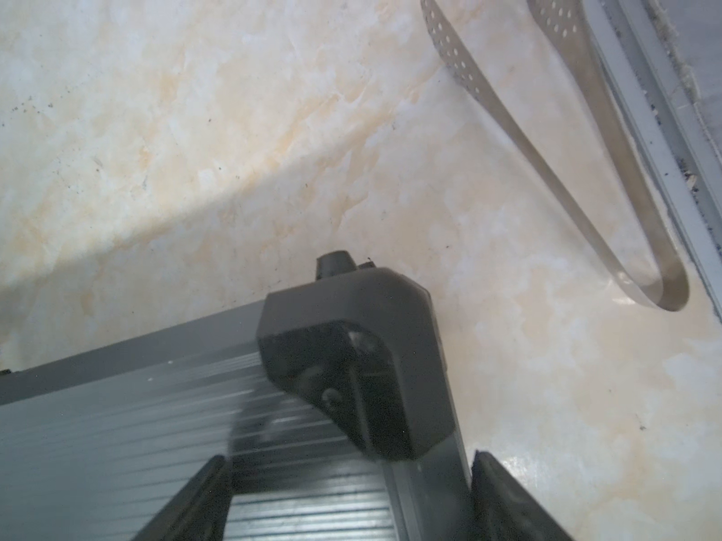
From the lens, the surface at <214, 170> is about 18.9cm away.
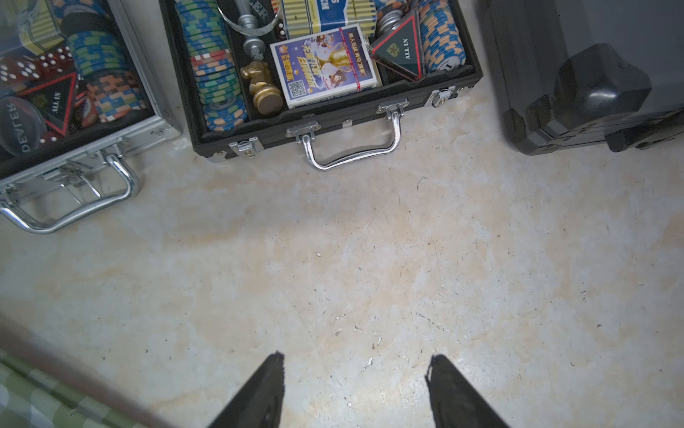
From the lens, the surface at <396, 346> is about 24.0cm away.
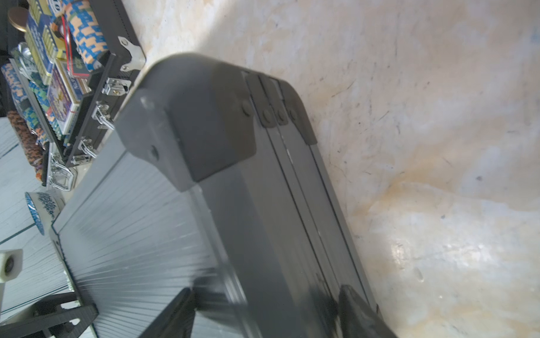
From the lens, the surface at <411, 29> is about 10.3cm away.
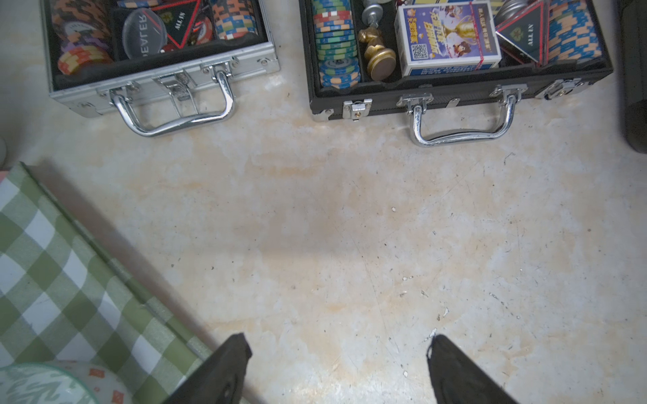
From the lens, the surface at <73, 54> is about 19.5cm away.
